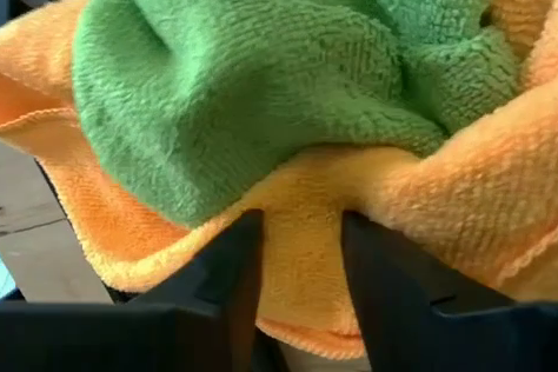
Which border of the frame, left or right, lies furthest from the cloth near (522, 185)? left
Pulling the cloth near (522, 185) toward the side edge of the photo it's closest to: right or left? right
